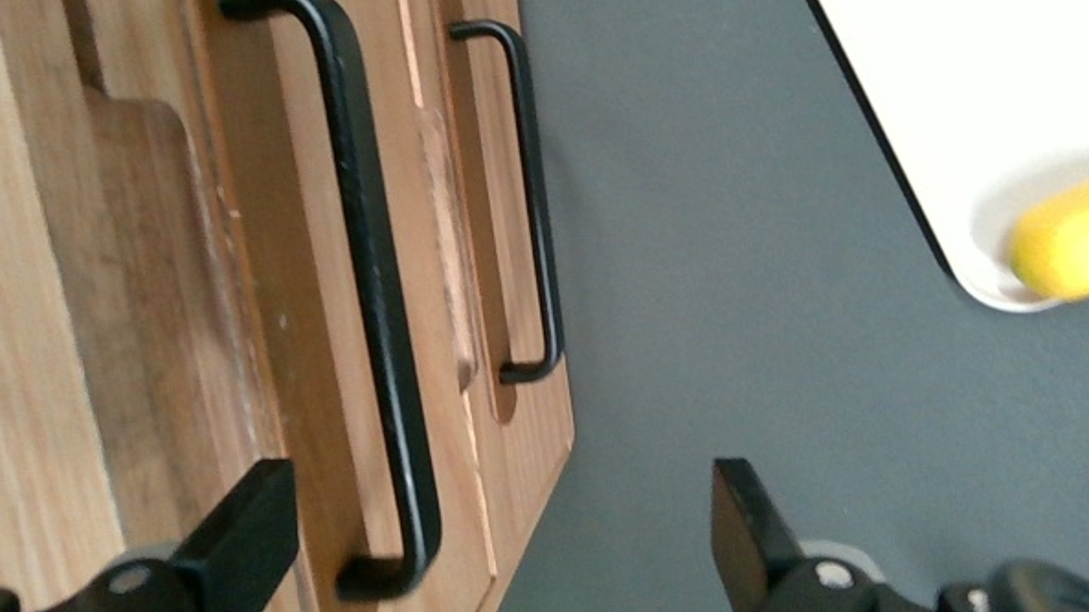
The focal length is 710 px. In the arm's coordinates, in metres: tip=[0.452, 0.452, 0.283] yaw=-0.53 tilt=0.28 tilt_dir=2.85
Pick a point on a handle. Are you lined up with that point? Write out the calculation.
Handle: at (371, 578)
Going straight down, the gripper lands at: (657, 222)
Gap right in the picture ≈ -0.048 m
Gap up in the picture ≈ -0.053 m
Picture right, in the arm's axes = (cos(yaw), sin(yaw)) = (cos(-0.53), sin(-0.53)) = (0.863, -0.506)
Picture up, in the arm's axes = (-sin(yaw), cos(yaw)) = (0.506, 0.863)
Move = gap right × picture right + gap up × picture up = -0.048 × (0.863, -0.506) + (-0.053) × (0.506, 0.863) = (-0.068, -0.021) m
Goal = tip + move = (0.452, 0.452) + (-0.068, -0.021) = (0.384, 0.431) m
Length of the move = √((-0.068)² + (-0.021)²) = 0.071 m
Lined up (within 0.02 m)? 0.071 ≥ 0.02, so no
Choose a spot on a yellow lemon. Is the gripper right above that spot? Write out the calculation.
Yellow lemon: at (1066, 241)
Going straight down, the gripper lands at: (657, 222)
Gap right in the picture ≈ 0.204 m
Gap up in the picture ≈ 0.006 m (measured parallel to the ground, though from here the point appears below the landing spot)
Picture right, in the arm's axes = (cos(yaw), sin(yaw)) = (cos(-0.53), sin(-0.53)) = (0.863, -0.506)
Picture up, in the arm's axes = (-sin(yaw), cos(yaw)) = (0.506, 0.863)
Move = gap right × picture right + gap up × picture up = 0.204 × (0.863, -0.506) + 0.006 × (0.506, 0.863) = (0.179, -0.098) m
Goal = tip + move = (0.452, 0.452) + (0.179, -0.098) = (0.631, 0.354) m
Length of the move = √(0.179² + (-0.098)²) = 0.204 m
Lined up (within 0.02 m)? 0.204 ≥ 0.02, so no
